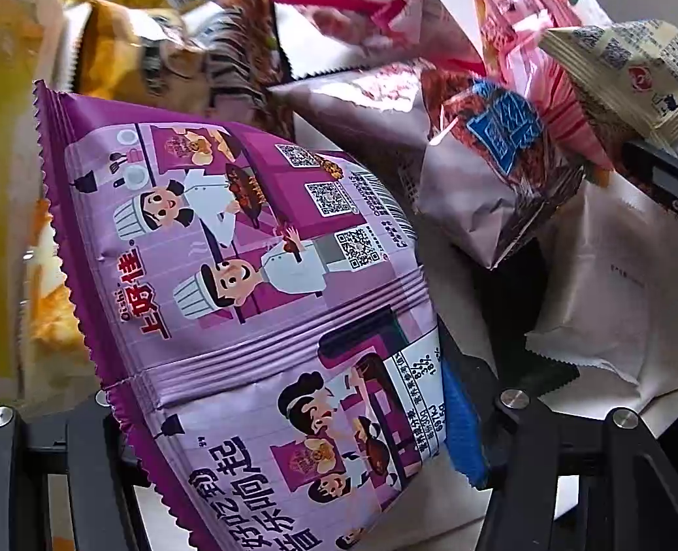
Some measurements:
### how far the surface at <108, 167> from the surface at <543, 172>
Give it in centimeters.
16.1 cm

### Now determine: the surface at <355, 8> or the surface at <543, 172>, which is farther from the camera?
the surface at <355, 8>

### Find the distance between the surface at <165, 344> and the camera. Give it in centimeters.
6.7 cm

### I want to know how far the surface at <319, 235> is from the camera. Give it in centimeters.
8.7 cm

### The surface at <434, 140> — depth in centimeters?
14.4 cm

### Need depth of the surface at <354, 484> from the camera. Give it in centimeters.
7.8 cm

